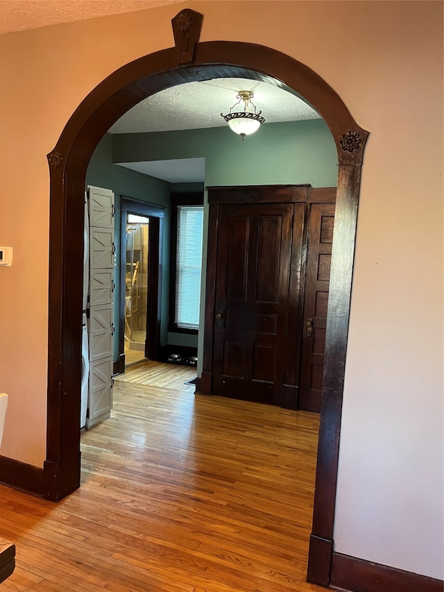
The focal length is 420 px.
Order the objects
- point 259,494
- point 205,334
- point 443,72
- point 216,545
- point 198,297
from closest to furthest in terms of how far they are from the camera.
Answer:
point 443,72, point 216,545, point 259,494, point 205,334, point 198,297

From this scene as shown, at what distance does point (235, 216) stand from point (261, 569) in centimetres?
326

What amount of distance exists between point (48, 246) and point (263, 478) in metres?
2.15

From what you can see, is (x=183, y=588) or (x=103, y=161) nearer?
(x=183, y=588)

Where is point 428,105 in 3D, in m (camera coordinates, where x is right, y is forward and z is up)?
(0.85, 1.71, 0.79)

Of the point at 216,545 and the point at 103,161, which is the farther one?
the point at 103,161

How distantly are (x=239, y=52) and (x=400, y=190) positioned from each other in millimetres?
1013

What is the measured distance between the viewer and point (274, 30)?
1.93 metres

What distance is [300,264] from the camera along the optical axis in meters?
4.21

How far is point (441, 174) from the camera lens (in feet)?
5.61

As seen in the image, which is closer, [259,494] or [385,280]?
[385,280]

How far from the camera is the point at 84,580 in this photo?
1.95 meters

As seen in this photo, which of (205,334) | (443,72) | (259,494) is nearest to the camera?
(443,72)

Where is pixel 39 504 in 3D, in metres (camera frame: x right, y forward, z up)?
(-1.11, 2.53, -1.27)

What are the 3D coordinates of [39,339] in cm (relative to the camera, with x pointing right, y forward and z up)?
(-114, 260, -27)

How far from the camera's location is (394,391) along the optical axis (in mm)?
1839

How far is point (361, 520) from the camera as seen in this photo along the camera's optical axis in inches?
75.6

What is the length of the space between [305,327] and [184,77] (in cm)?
273

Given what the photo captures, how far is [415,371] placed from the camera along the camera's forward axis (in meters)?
1.80

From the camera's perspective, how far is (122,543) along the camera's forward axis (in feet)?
7.27

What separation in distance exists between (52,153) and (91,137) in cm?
25

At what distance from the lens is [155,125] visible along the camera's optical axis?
178 inches

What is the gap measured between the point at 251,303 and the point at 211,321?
513mm
